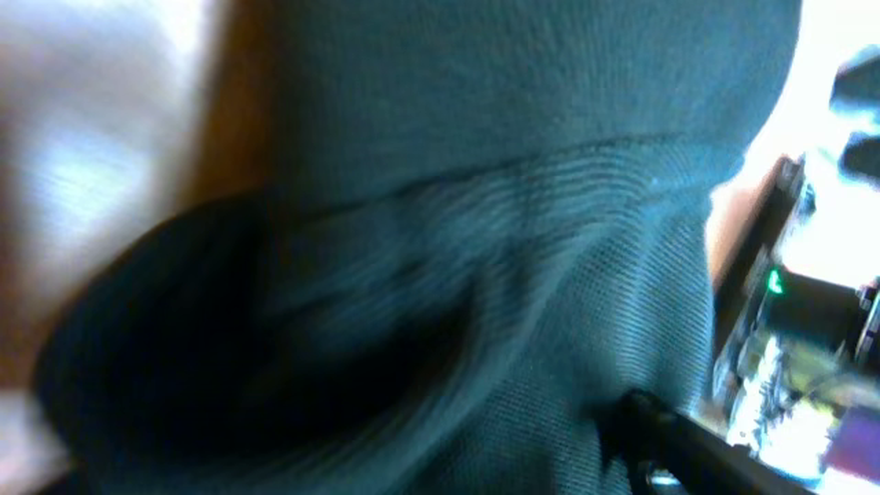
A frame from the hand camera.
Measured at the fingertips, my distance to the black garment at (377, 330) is 24 mm.
